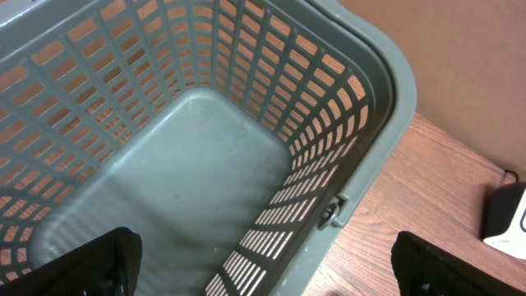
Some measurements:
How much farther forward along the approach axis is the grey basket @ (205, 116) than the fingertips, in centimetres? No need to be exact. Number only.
37
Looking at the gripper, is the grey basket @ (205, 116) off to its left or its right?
left
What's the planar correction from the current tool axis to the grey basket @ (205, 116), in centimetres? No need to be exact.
10 left, then 8 down
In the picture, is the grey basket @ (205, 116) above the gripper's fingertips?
yes
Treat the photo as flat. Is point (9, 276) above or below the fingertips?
below
